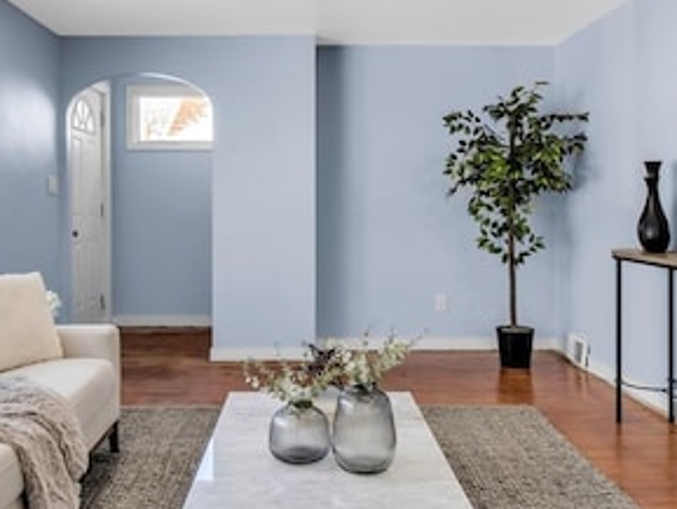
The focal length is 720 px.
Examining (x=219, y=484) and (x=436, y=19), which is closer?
(x=219, y=484)

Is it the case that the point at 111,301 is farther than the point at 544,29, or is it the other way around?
the point at 111,301

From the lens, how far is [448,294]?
5550 millimetres

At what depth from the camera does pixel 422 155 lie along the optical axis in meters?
5.48

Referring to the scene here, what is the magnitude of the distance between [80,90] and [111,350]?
257 cm

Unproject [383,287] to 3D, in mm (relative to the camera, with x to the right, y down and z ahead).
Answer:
(325, 242, 5527)

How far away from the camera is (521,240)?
5.19 metres

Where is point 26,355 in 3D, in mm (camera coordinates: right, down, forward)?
(-1303, 417, 2935)

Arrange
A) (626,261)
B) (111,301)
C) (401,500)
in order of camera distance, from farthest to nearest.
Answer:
1. (111,301)
2. (626,261)
3. (401,500)

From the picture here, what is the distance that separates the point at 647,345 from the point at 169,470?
107 inches

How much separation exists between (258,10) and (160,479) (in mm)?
2830

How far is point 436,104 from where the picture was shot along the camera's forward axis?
17.9 ft

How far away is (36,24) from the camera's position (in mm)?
4528

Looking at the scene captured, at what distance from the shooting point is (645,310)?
4200mm

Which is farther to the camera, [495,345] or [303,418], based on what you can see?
[495,345]

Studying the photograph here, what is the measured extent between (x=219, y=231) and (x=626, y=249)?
2617 millimetres

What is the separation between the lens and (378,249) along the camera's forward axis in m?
5.51

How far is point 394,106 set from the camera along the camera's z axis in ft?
17.9

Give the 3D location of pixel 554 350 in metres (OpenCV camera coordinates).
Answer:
(1.60, 0.71, 5.53)

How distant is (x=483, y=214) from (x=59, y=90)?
3.20 metres

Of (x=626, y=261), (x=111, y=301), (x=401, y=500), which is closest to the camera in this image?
(x=401, y=500)

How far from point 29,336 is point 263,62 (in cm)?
274

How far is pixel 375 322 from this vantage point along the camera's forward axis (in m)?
5.53
